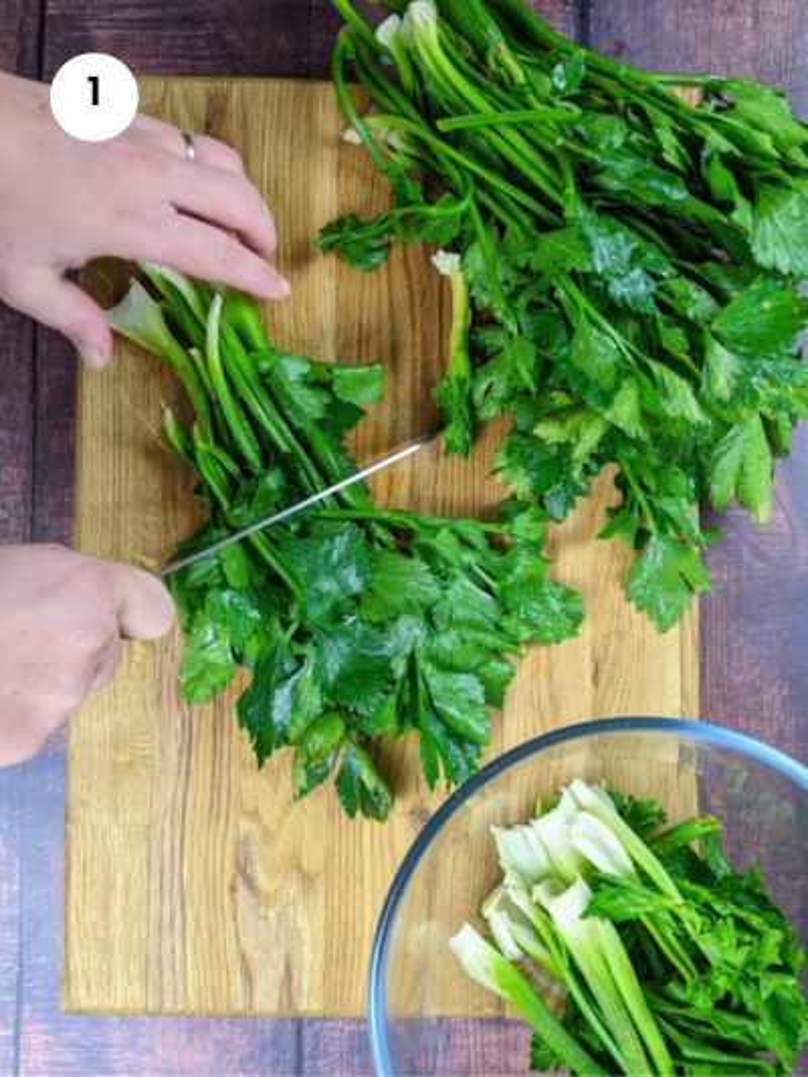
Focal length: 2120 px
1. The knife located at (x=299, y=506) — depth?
approximately 37.7 in
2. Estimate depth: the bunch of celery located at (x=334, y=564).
approximately 36.7 in
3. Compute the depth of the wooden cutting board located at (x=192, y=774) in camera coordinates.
approximately 39.7 in
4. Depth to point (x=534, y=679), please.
approximately 39.5 in
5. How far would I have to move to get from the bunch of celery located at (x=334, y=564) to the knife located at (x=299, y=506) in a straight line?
approximately 1.5 in
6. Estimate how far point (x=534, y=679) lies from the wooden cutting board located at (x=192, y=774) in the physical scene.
approximately 6.6 in
